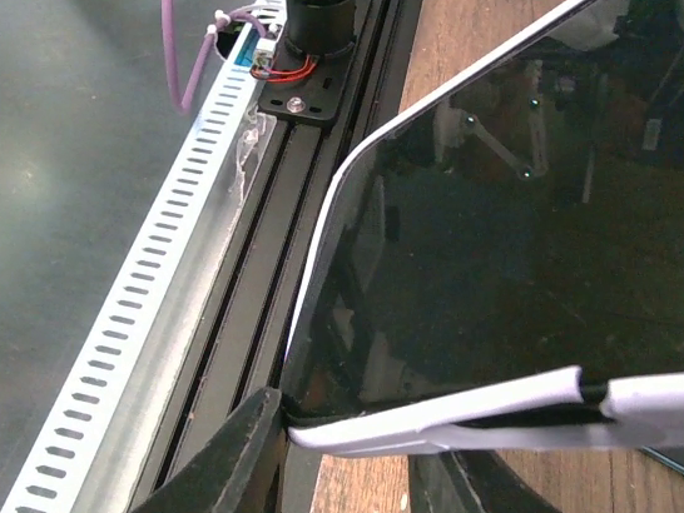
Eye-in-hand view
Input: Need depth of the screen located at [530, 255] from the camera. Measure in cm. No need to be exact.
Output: The camera is 7 cm from the screen located at [530, 255].
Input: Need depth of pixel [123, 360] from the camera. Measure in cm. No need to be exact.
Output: The camera is 32 cm from pixel [123, 360].
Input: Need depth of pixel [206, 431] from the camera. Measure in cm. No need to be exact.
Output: The camera is 31 cm from pixel [206, 431].
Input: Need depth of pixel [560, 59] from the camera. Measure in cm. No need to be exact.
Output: The camera is 9 cm from pixel [560, 59].
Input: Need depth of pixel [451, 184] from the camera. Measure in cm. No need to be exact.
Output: The camera is 10 cm from pixel [451, 184].
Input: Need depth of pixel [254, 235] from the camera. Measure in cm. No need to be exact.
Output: The camera is 38 cm from pixel [254, 235].
